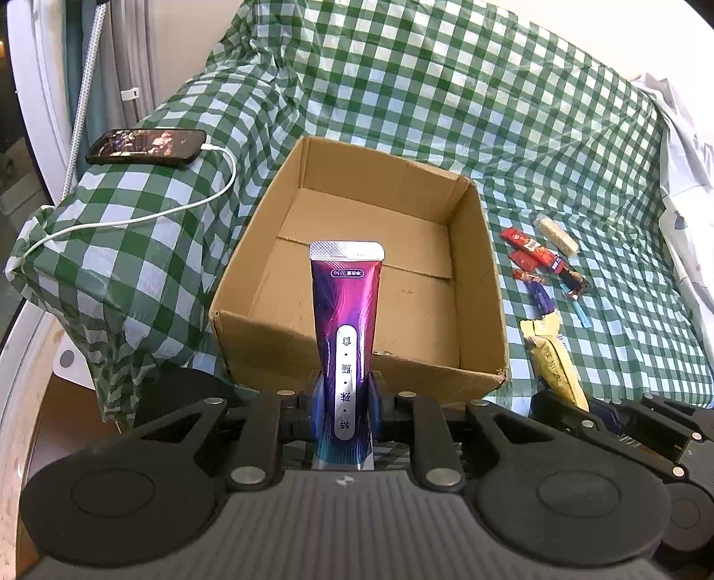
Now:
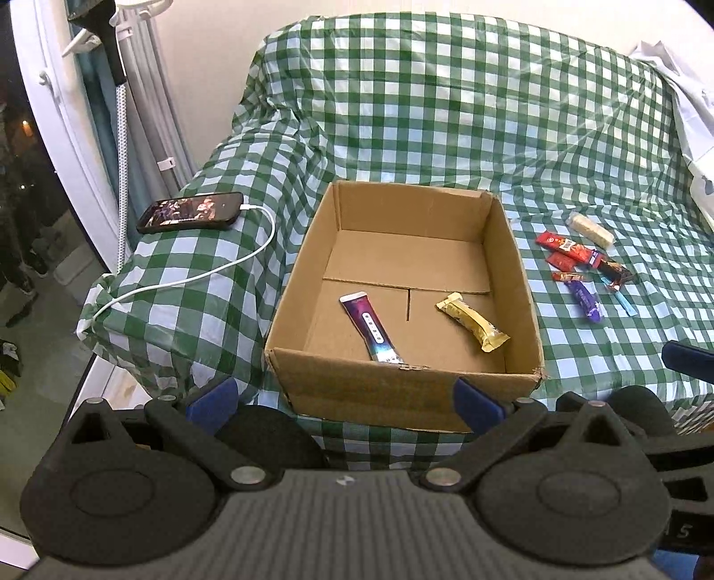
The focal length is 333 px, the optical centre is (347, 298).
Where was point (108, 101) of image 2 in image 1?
[85, 20]
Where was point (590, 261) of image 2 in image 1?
[553, 266]
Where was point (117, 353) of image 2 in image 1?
[46, 298]
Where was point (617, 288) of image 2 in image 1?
[575, 297]
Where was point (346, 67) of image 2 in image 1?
[341, 24]
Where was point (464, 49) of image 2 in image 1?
[468, 33]
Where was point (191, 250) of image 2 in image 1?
[140, 187]
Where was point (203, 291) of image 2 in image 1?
[147, 235]
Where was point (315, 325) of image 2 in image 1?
[263, 286]
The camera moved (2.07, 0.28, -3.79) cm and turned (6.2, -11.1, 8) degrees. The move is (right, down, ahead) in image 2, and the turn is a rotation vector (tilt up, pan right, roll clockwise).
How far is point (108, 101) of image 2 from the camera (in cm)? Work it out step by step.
In image 1: (85, 20)
Lens distortion: too large to triangulate
Estimated depth ~ 57.1 cm
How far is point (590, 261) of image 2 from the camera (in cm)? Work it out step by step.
In image 1: (553, 266)
Lens distortion: too large to triangulate
Estimated depth ~ 51.2 cm
